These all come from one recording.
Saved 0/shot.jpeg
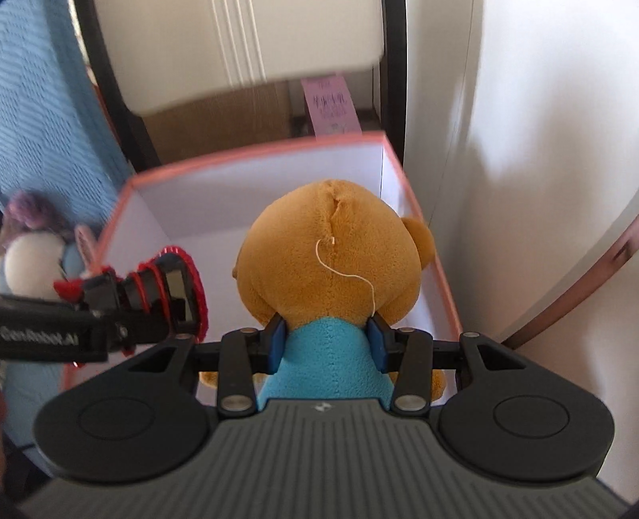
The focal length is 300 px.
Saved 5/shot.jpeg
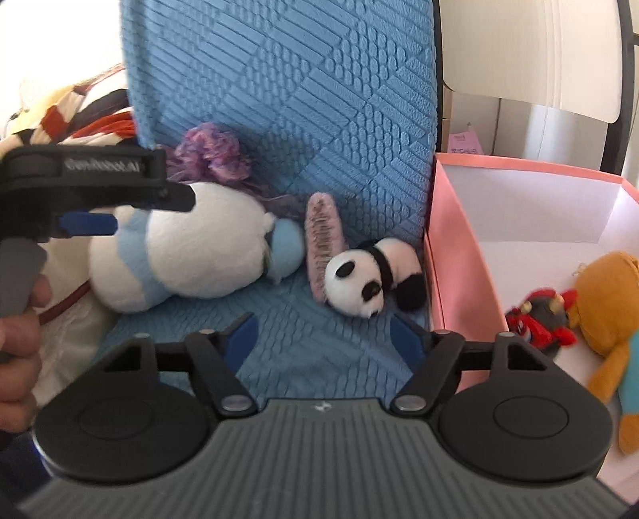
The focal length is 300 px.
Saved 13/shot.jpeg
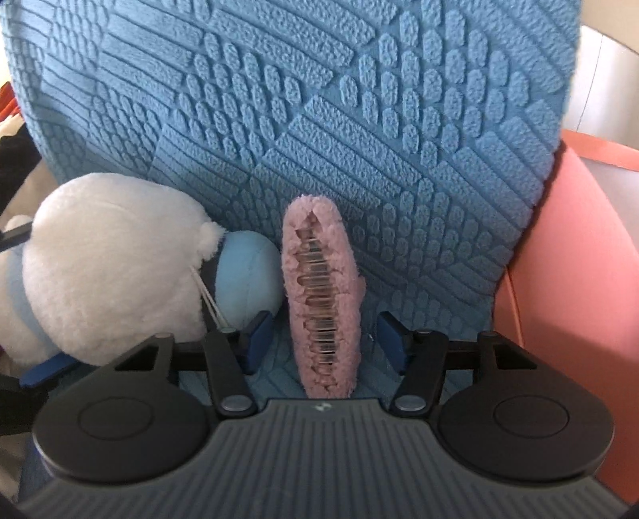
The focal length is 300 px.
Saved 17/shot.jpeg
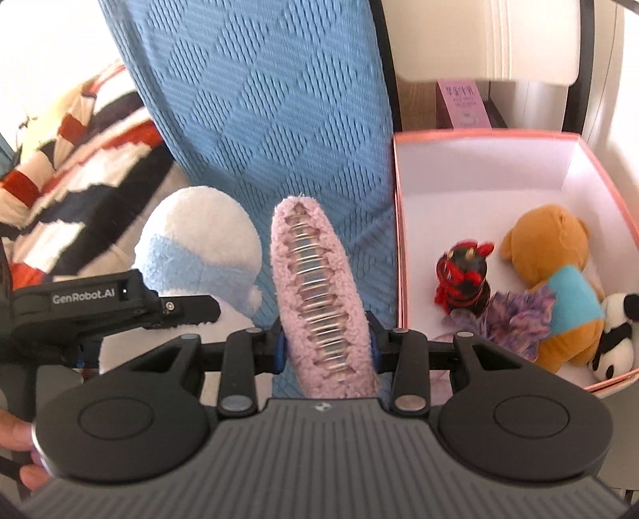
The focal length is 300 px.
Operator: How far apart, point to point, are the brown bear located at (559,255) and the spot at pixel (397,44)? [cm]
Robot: My estimate is 30.6 cm.
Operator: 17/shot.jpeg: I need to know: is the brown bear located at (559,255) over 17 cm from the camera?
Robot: yes
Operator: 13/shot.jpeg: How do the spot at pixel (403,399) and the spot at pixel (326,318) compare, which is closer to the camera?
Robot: Going with the spot at pixel (403,399).
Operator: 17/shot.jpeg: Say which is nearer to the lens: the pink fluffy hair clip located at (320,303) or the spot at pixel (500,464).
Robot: It's the spot at pixel (500,464).
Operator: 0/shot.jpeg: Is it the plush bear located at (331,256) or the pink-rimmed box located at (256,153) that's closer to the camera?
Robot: Looks like the plush bear.
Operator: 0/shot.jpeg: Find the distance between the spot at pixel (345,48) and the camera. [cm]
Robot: It's roughly 23.0 cm from the lens.
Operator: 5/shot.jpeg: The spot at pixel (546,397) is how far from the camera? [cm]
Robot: Roughly 5.3 cm.
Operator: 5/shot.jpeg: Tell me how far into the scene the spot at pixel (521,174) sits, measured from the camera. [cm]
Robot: 24.1 cm from the camera.
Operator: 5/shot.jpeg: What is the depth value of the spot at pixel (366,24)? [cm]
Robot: About 19.8 cm.
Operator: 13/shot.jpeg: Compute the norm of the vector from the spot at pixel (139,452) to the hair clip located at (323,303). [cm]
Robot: Just about 8.8 cm.
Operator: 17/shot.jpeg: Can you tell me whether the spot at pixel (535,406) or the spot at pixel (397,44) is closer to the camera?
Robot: The spot at pixel (535,406) sits closer.
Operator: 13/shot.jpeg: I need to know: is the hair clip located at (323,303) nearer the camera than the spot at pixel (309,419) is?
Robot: no
